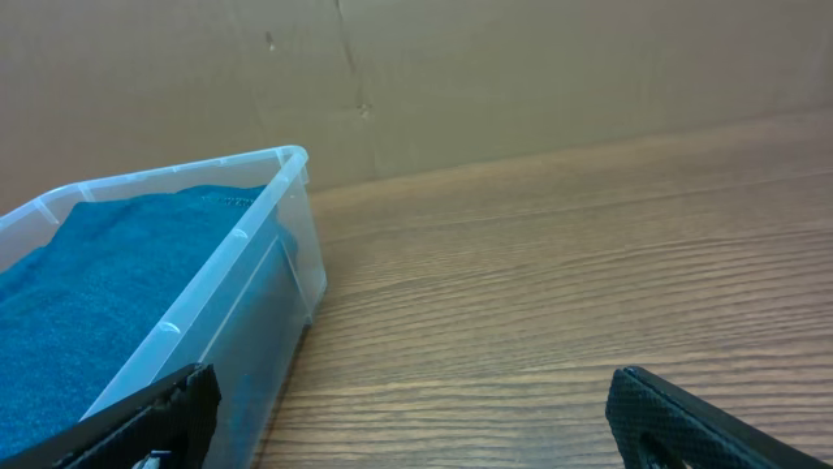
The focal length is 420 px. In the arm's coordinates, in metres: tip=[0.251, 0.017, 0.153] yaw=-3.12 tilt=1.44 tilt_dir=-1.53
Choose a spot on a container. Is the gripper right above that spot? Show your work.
Container: pixel (232, 323)
Where the gripper would land: below the image
Error right in the image ~ -0.123 m
Error up in the image ~ 0.120 m
Image right, in the arm's axes = (cos(yaw), sin(yaw)) = (cos(-3.12), sin(-3.12)) = (-1.000, -0.022)
Image up, in the arm's axes = (-sin(yaw), cos(yaw)) = (0.022, -1.000)
Move = error right * image right + error up * image up = -0.123 * (-1.000, -0.022) + 0.120 * (0.022, -1.000) = (0.126, -0.117) m
Goal = tip + move = (0.251, 0.017) + (0.126, -0.117) = (0.377, -0.100) m
Length of the move = sqrt(0.126**2 + (-0.117)**2) = 0.172 m
Lined up (within 0.02 m)? 0.172 >= 0.02, so no
